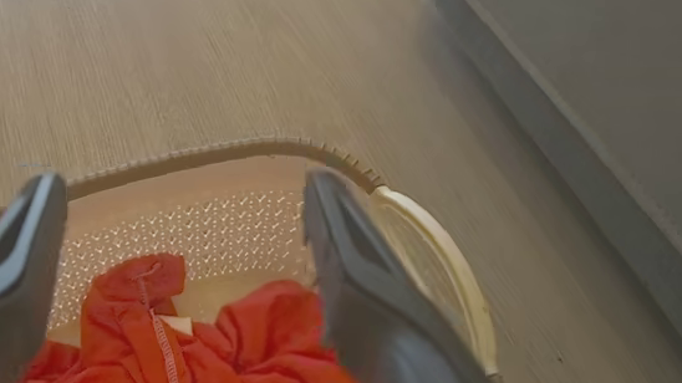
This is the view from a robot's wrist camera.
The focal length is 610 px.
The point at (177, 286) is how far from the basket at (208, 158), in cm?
12.1 centimeters
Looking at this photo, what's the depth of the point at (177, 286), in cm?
Close to 43.9 centimeters.
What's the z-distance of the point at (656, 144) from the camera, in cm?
That's 43.1 centimeters.
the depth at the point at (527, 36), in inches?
It's roughly 19.6 inches from the lens.
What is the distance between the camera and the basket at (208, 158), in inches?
The camera is 14.4 inches from the basket at (208, 158).
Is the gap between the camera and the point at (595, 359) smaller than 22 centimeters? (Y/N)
N
